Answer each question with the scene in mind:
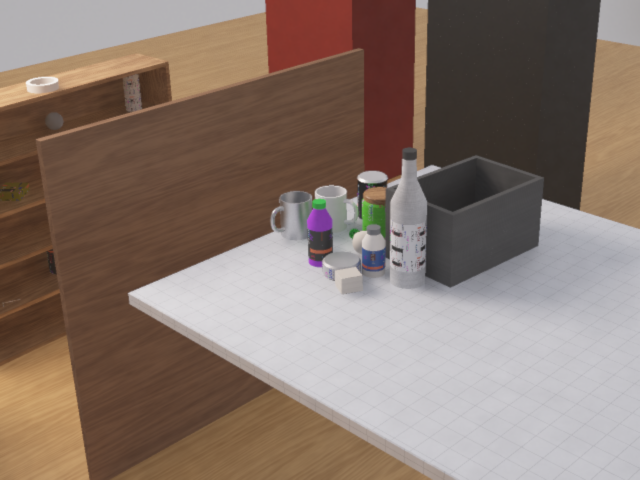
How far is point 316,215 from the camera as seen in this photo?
2.13 meters

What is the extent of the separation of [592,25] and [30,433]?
2335 mm

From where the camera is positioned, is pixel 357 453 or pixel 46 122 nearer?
pixel 357 453

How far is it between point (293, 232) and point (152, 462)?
0.81 m

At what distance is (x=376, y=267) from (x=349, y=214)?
1.144 feet

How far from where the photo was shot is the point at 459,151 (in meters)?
3.69

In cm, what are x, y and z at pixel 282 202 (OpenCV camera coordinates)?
(-8.8, -8.8, 227.6)

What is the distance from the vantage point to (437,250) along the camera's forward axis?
2.07 metres

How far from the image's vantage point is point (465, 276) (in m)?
2.09

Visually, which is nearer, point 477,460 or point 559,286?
point 477,460

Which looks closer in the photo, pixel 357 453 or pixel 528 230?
pixel 528 230

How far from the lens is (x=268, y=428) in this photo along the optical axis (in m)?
2.76

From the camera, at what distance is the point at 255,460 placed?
2.63 meters

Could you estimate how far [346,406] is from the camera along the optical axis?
1688mm

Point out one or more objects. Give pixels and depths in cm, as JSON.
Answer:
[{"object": "block", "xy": [348, 280], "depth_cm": 204.4}]

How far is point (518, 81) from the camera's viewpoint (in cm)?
339.7

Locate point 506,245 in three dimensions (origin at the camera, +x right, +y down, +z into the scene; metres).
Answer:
(0.416, 0.012, 2.158)

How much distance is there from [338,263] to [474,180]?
1.428ft
